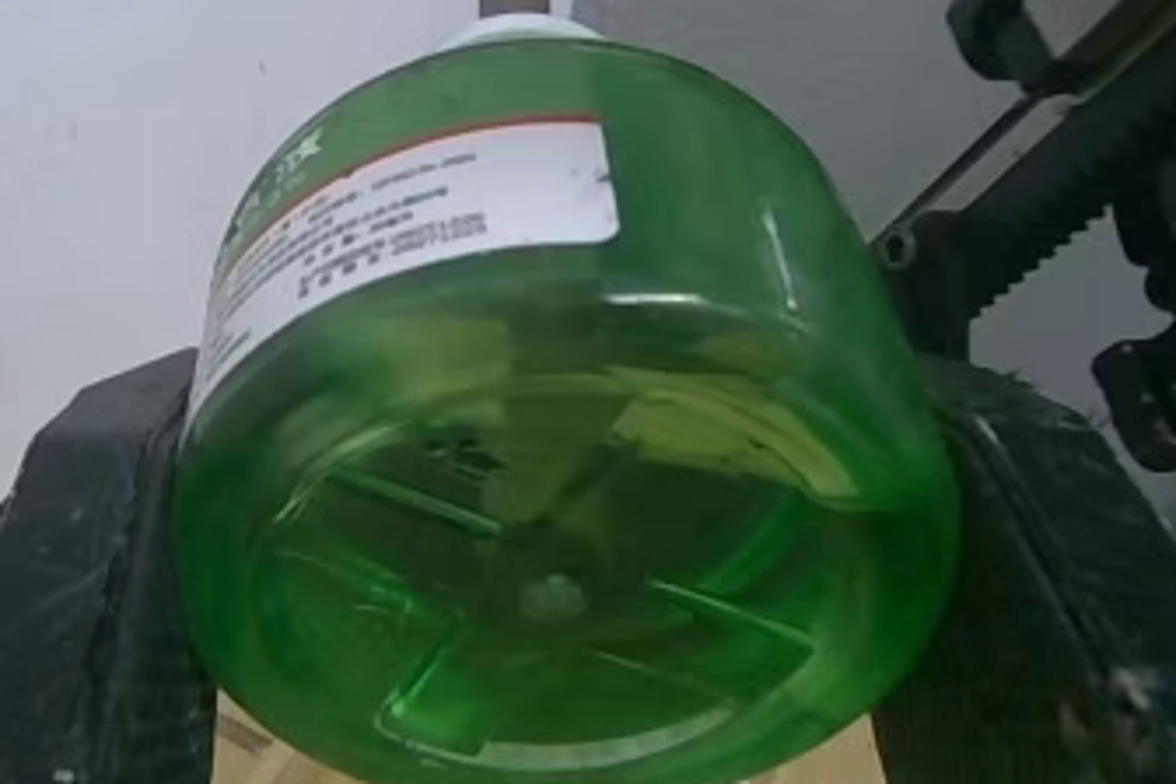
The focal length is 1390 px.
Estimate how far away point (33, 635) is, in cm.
6.5
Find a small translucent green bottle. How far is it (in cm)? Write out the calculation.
Location: (565, 505)
Edge pixels: (182, 595), (875, 283)
Size in pixels = sqrt((875 - 182)**2 + (595 - 283)**2) = 760 px
Physical size ~ 4.1 cm
Depth = focal length * physical size / size in pixels = 1390 * 4.1 / 760 = 7.5 cm
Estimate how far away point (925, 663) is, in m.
0.078
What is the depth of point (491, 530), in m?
0.076
